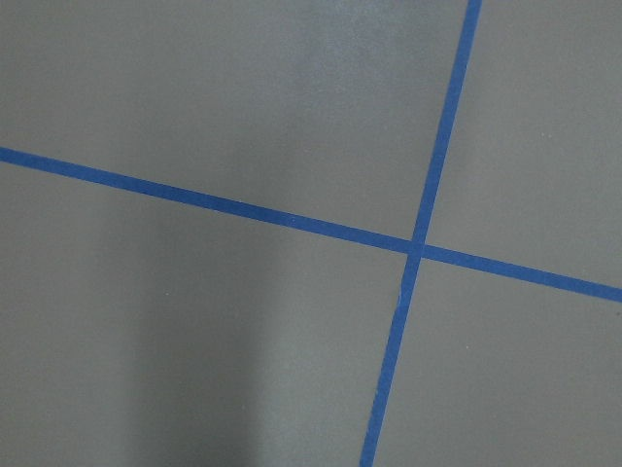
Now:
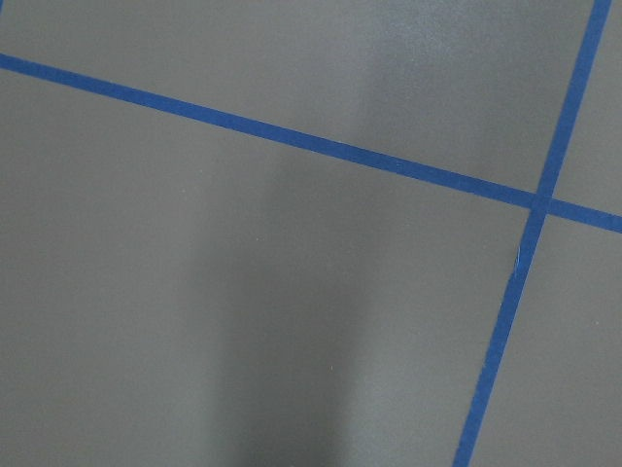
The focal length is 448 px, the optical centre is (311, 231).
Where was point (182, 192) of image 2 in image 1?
[92, 252]
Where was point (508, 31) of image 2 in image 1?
[381, 102]
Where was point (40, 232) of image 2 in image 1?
out of view
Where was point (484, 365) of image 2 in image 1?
[377, 392]
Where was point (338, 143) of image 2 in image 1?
[239, 202]
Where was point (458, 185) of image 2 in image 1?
[346, 236]
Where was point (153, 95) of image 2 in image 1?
[58, 162]
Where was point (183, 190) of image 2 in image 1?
[93, 250]
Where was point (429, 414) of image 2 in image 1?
[332, 440]
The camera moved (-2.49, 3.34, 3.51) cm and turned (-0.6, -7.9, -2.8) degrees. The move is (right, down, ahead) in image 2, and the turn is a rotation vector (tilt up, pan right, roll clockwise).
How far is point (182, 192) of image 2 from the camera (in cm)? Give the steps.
In image 1: (92, 252)
Lens distortion: small
With the camera's turn undone = (92, 252) rotated by (0.6, 7.9, 2.8) degrees = (164, 238)
Shift in y = 238 − 192 = 46 px
Pixels from centre = 238 − 231 = 7 px
Depth = (focal length × move down − pixels from centre × move ahead) / shift = (448 × 3.34 − 7 × 3.51) / 46 = (1496.32 − 24.57) / 46 = 1471.75 / 46 = 32.0 cm
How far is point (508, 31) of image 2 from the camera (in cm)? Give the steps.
In image 1: (381, 102)
Lens distortion: small
With the camera's turn undone = (381, 102) rotated by (0.6, 7.9, 2.8) degrees = (453, 98)
Shift in y = 98 − 31 = 67 px
Pixels from centre = 98 − 231 = -133 px
Depth = (focal length × move down − pixels from centre × move ahead) / shift = (448 × 3.34 − (-133) × 3.51) / 67 = (1496.32 − (-466.83)) / 67 = 1963.15 / 67 = 29.3 cm
